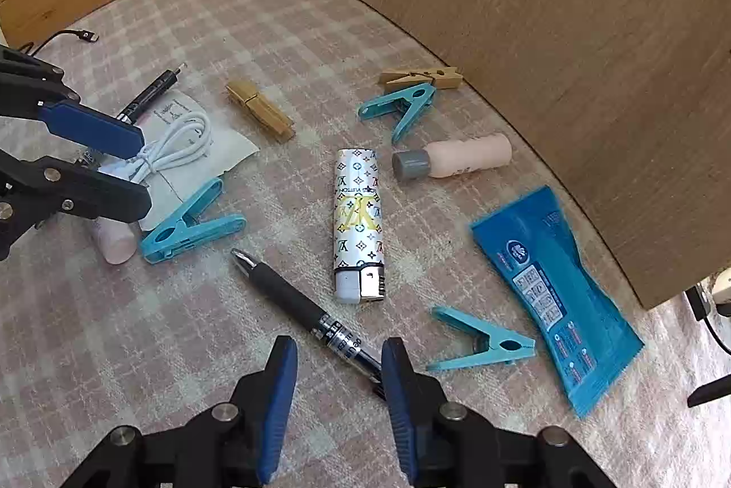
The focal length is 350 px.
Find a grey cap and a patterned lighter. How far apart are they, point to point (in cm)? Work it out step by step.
Grey cap: pixel (411, 164), depth ≈ 17.1 cm
Patterned lighter: pixel (357, 201), depth ≈ 16.7 cm
Offset across the image ≈ 3.4 cm
Depth offset = 17.1 - 16.7 = 0.4 cm
Distance = √(offset across the image² + depth offset²) = √(3.4² + 0.4²) = 3.4 cm
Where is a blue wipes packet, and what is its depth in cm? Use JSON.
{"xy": [527, 239], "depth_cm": 17.2}
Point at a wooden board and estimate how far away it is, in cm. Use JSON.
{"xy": [619, 98], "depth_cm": 13.2}
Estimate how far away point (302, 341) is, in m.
0.152
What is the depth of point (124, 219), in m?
0.129
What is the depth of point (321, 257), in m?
0.167
